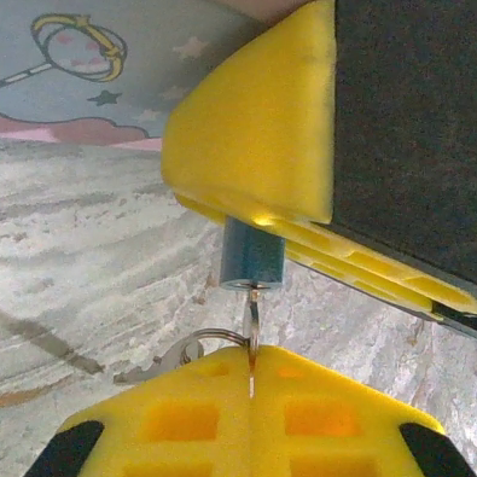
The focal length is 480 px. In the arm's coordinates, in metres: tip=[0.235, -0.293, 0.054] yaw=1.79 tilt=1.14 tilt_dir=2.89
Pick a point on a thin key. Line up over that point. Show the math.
Thin key: pixel (187, 349)
Going straight down, the gripper lands at: (250, 374)
Offset right in the image ≈ 0.014 m (measured parallel to the ground, though from here the point appears left of the landing spot)
Offset up in the image ≈ 0.012 m
Image right, in the arm's axes = (cos(yaw), sin(yaw)) = (cos(1.79), sin(1.79)) = (-0.217, 0.976)
Image up, in the arm's axes = (-sin(yaw), cos(yaw)) = (-0.976, -0.217)
Move = offset right × image right + offset up × image up = 0.014 × (-0.217, 0.976) + 0.012 × (-0.976, -0.217) = (-0.015, 0.011) m
Goal = tip + move = (0.235, -0.293) + (-0.015, 0.011) = (0.220, -0.282) m
Length of the move = √((-0.015)² + 0.011²) = 0.019 m
Lined up before the move (within 0.02 m)? 0.019 < 0.02, so yes
